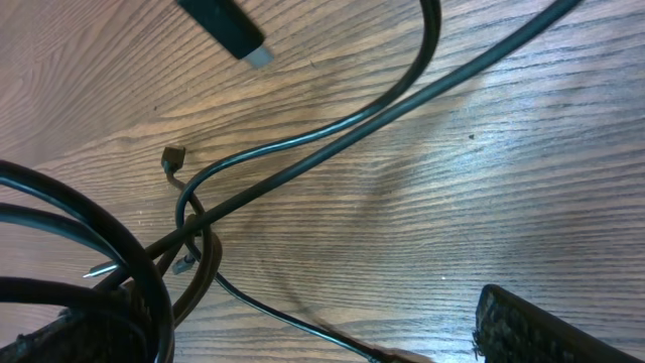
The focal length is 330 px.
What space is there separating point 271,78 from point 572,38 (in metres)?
0.168

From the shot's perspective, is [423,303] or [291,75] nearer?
[423,303]

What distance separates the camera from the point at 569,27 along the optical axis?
14.2 centimetres

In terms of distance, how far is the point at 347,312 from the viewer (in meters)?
0.212

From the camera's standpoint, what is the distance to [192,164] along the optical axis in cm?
27.7

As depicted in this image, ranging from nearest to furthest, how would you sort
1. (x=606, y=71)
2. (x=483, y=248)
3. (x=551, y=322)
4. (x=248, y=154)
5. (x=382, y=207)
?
1. (x=551, y=322)
2. (x=606, y=71)
3. (x=483, y=248)
4. (x=382, y=207)
5. (x=248, y=154)

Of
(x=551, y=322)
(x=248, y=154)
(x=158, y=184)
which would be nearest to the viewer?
(x=551, y=322)

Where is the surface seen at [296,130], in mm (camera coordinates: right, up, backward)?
(-15, 33, -220)

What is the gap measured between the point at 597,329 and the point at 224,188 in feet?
0.784

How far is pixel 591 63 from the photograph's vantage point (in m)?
0.139

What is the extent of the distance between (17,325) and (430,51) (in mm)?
733

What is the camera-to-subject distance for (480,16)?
0.522 ft

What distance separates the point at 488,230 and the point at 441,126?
5.8cm

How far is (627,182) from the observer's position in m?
0.137

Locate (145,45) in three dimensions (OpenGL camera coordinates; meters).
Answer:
(-0.160, 0.123, -0.297)

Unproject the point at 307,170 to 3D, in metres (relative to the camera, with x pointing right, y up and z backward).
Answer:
(-0.008, 0.006, -0.217)

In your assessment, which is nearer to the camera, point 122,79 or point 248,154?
point 248,154

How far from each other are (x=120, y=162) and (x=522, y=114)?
13.86 inches

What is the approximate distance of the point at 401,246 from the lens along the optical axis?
0.190 meters

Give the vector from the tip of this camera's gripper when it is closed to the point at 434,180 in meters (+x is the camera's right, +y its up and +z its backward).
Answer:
(0.063, 0.034, -0.082)

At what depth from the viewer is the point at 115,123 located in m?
0.334

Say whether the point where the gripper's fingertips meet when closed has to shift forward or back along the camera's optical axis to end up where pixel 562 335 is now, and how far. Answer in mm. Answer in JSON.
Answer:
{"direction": "back", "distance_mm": 31}

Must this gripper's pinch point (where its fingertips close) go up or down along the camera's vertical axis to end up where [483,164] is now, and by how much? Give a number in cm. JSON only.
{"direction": "up", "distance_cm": 4.2}

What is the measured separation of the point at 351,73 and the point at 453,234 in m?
0.109

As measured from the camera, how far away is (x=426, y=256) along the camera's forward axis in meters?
0.183

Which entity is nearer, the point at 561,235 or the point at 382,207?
the point at 561,235

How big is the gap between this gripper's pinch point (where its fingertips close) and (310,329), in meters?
0.149
